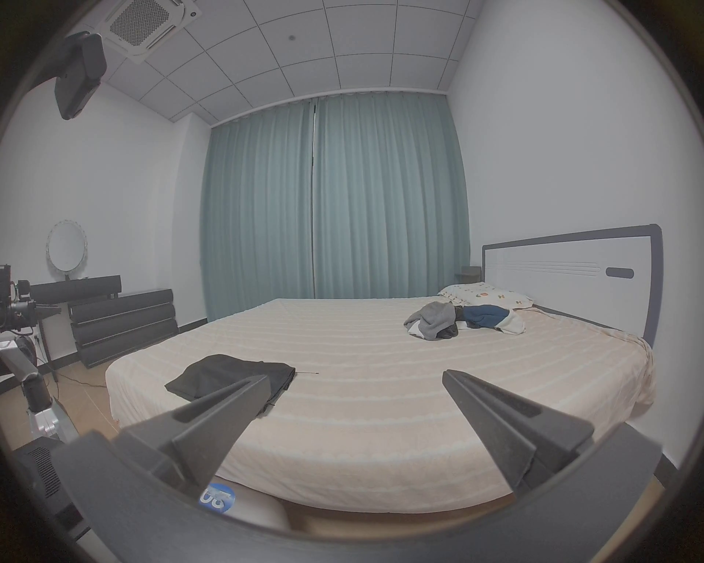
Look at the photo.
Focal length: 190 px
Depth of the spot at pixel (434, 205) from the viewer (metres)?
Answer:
Approximately 1.82 m.
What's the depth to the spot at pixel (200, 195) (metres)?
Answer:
Approximately 2.03 m.
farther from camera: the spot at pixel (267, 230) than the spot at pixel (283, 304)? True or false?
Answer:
True.
